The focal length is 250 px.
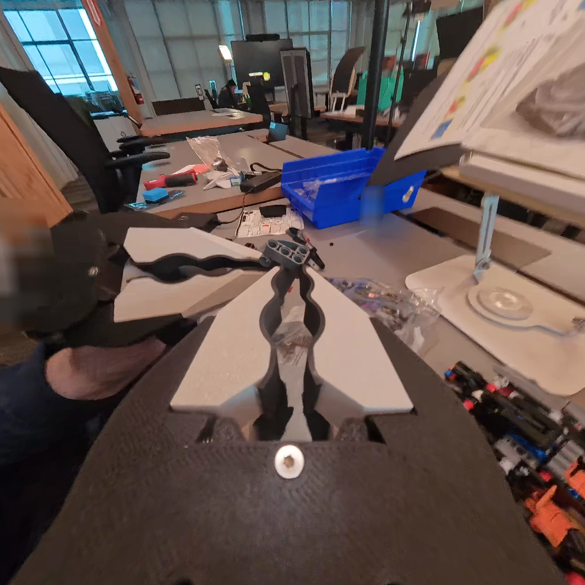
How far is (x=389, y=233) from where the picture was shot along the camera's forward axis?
52.6 cm

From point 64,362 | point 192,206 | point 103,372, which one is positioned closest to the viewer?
point 103,372

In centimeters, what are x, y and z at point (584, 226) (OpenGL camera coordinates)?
(25.4, 5.7, -21.4)

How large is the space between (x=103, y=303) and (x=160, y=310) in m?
0.039

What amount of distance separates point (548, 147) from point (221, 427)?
34.9 centimetres

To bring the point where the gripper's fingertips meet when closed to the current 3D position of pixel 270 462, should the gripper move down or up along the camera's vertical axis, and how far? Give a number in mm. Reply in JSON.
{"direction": "down", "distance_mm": 49}

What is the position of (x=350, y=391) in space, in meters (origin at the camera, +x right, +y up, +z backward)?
(0.016, -0.027, -0.067)

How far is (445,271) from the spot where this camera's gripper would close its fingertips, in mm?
365

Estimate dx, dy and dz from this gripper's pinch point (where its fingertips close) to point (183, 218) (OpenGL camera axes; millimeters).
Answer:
(-267, 166, -447)

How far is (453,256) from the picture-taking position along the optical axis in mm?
448

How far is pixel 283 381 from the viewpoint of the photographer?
0.285m

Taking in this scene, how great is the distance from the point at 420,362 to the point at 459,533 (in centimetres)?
4.2

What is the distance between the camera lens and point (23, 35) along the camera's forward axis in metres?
4.116

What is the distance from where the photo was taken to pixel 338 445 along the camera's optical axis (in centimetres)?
5.2

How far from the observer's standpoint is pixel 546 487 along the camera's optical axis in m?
0.171

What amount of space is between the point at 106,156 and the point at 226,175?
1034 mm

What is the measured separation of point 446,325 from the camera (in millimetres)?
330

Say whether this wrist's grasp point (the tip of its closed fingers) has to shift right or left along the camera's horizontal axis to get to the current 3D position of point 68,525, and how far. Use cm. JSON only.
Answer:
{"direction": "left", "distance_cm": 4.1}

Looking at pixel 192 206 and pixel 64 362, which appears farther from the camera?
pixel 192 206

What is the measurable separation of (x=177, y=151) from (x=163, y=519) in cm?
153.5

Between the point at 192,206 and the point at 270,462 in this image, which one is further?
the point at 192,206

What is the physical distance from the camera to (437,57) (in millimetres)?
4947

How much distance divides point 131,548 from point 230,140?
1.662 meters

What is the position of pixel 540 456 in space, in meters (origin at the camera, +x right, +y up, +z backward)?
(0.172, -0.114, -0.170)

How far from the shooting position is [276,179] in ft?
2.352

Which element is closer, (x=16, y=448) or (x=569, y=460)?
(x=569, y=460)

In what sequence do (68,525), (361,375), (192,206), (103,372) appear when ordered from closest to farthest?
(68,525), (361,375), (103,372), (192,206)
